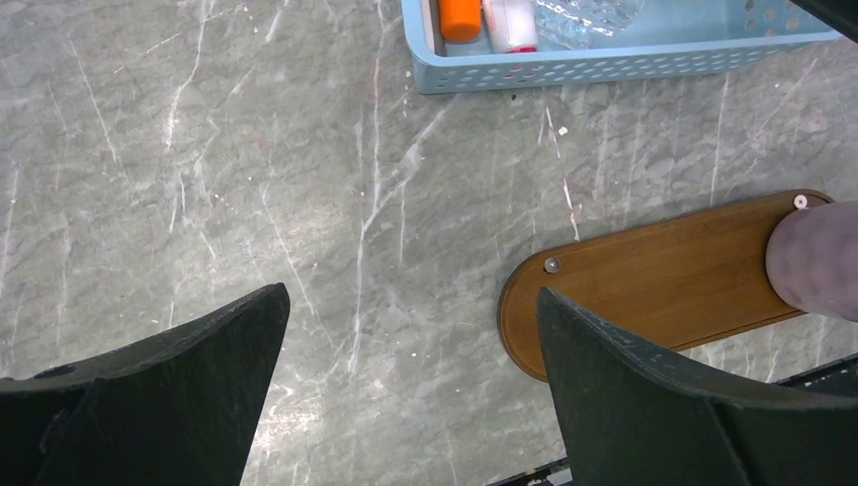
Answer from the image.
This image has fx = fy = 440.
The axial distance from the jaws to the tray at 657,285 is 4.2 inches.
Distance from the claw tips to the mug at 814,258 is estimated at 12.4 inches.
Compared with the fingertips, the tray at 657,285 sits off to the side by 7.1 inches right.
